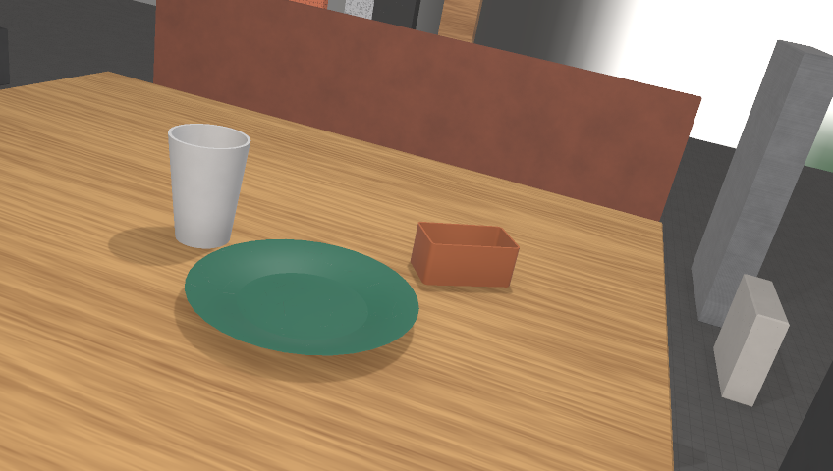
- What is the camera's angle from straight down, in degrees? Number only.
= 67
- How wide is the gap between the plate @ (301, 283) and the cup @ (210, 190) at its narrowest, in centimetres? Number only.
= 3.0
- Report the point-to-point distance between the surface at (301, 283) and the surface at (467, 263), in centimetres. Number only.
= 16.9
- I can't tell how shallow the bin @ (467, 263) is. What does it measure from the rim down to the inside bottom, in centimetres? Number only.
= 4.3
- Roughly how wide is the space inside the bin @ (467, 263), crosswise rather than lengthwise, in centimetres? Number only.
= 5.1
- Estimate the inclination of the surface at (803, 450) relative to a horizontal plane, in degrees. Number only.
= 90
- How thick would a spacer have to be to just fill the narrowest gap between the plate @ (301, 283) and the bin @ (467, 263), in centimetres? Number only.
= 3.7
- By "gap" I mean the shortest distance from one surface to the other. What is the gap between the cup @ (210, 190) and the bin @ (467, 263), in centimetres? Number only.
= 18.3
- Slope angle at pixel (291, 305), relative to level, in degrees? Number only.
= 0
